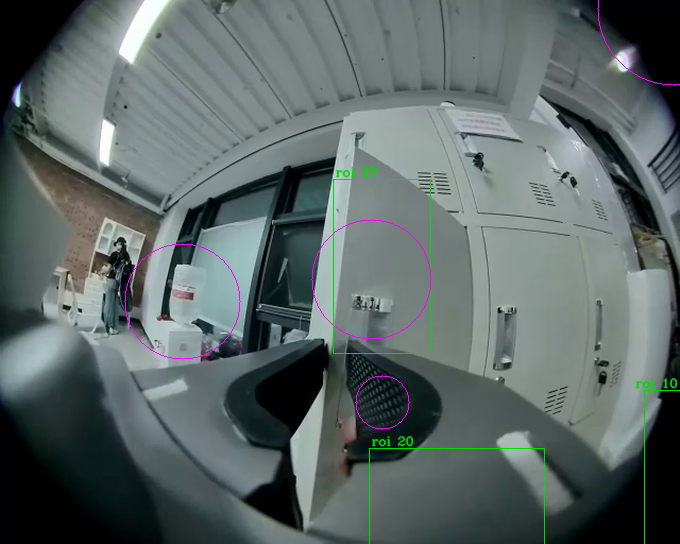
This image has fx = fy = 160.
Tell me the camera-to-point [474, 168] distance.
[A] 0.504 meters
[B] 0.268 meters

B

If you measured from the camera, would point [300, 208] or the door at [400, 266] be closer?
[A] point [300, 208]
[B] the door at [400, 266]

B

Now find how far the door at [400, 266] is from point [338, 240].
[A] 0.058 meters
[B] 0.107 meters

A

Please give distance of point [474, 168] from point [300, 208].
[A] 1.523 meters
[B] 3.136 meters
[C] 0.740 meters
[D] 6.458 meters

A

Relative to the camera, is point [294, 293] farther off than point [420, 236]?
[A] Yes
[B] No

A

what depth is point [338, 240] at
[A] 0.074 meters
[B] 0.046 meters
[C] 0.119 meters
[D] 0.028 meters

C

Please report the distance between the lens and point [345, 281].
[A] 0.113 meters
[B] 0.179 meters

A

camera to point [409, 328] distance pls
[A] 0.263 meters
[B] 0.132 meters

B

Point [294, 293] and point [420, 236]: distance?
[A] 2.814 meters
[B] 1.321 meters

B

